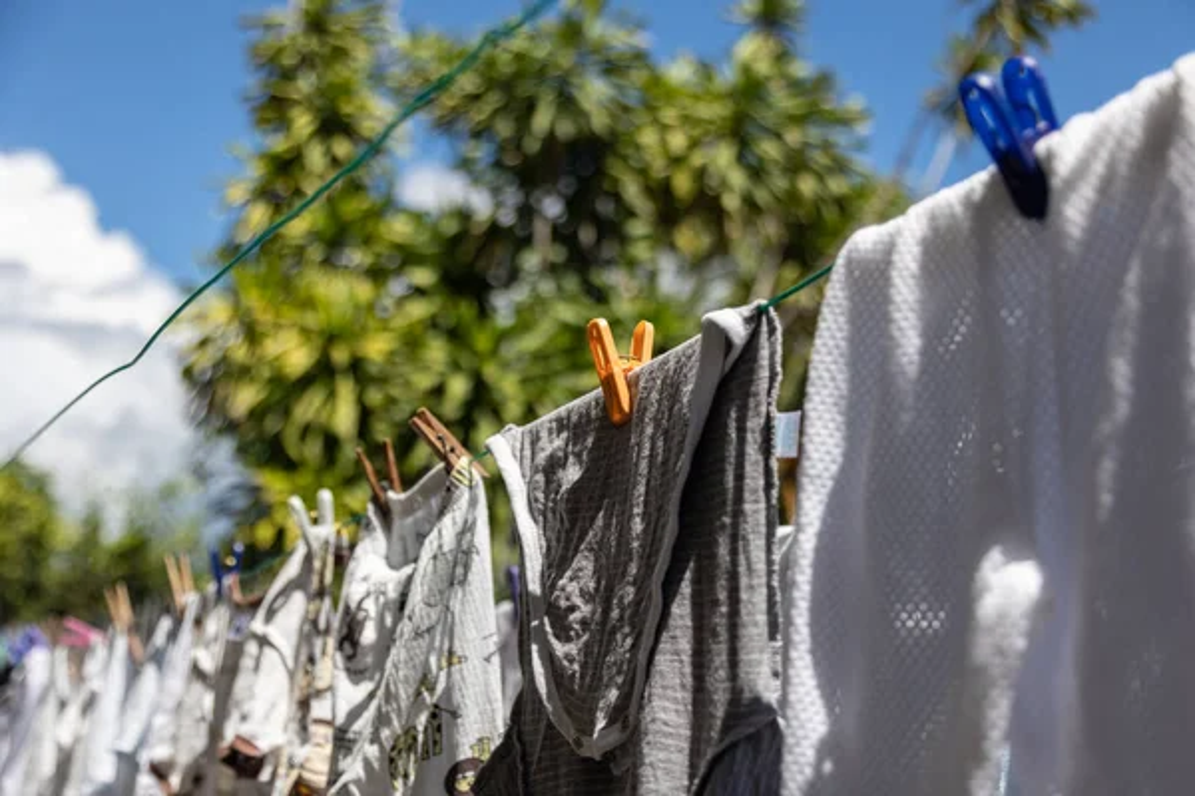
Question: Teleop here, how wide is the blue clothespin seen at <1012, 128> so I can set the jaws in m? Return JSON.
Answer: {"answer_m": 0.04}

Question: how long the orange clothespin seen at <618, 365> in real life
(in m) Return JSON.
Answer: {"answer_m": 0.07}

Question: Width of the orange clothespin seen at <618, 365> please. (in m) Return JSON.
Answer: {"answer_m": 0.04}

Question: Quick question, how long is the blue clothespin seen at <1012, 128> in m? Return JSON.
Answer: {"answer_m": 0.08}

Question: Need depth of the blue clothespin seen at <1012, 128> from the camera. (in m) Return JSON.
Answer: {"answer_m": 1.05}

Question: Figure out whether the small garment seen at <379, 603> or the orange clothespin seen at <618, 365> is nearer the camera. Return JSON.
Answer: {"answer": "orange clothespin"}

